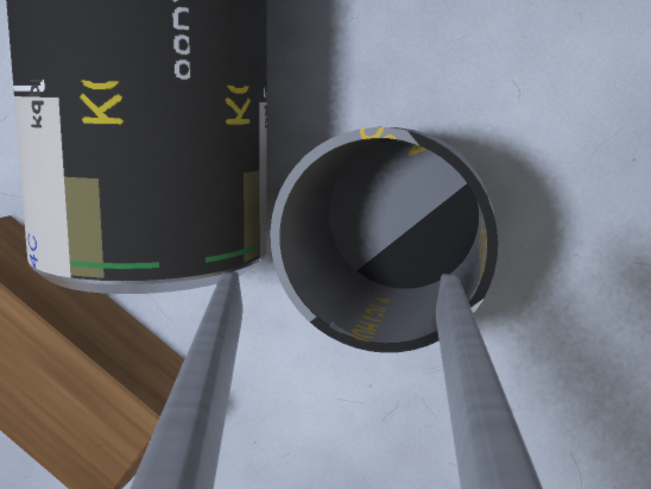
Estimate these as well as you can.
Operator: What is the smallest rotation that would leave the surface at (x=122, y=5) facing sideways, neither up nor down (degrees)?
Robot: 67 degrees.
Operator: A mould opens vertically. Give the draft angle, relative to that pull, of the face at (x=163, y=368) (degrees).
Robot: 0 degrees.
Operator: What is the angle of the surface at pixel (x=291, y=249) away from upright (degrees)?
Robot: 2 degrees.
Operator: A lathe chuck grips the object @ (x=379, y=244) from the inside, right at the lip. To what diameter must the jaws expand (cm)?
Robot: 5.9 centimetres.
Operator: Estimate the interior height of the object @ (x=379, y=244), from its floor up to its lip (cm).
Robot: 4.6 centimetres.
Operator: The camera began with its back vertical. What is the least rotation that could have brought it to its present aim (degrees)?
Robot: 70 degrees.
